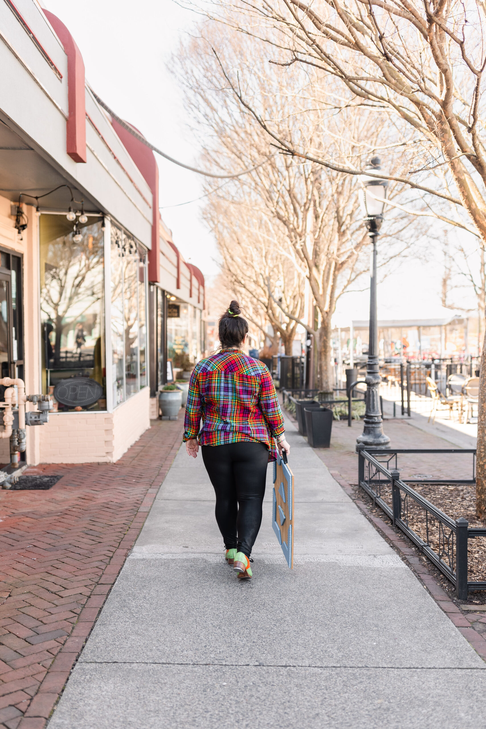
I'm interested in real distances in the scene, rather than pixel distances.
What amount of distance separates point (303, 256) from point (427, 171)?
7.23 meters

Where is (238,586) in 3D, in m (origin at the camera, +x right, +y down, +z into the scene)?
(-0.03, 1.46, 4.25)

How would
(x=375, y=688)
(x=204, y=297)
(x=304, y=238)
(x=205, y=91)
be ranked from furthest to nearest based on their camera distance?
(x=204, y=297), (x=304, y=238), (x=205, y=91), (x=375, y=688)

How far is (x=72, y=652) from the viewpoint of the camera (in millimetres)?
3314

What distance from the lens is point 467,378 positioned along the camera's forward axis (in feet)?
49.5

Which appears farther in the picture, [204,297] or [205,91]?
[204,297]

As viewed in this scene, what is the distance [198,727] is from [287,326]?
2582 cm

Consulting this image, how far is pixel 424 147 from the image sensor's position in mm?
6797

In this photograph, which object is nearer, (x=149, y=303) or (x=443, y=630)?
(x=443, y=630)

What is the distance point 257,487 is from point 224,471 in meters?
0.25

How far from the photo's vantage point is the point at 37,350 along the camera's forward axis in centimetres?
848

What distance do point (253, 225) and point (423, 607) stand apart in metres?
19.9

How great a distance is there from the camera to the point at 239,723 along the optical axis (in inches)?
106

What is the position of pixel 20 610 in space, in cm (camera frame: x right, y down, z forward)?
(-134, 147, 387)

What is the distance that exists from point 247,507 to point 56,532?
2080 mm

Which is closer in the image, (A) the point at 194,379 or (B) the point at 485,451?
(A) the point at 194,379

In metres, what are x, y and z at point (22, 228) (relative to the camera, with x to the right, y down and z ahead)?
(-2.75, -1.69, 8.03)

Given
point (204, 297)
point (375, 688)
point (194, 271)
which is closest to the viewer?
point (375, 688)

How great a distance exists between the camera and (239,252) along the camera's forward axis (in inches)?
1083

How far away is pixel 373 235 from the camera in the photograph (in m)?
9.77

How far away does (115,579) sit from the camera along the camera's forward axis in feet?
14.3

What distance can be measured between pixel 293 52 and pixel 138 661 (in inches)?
193

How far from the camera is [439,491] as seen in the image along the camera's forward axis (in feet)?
22.3
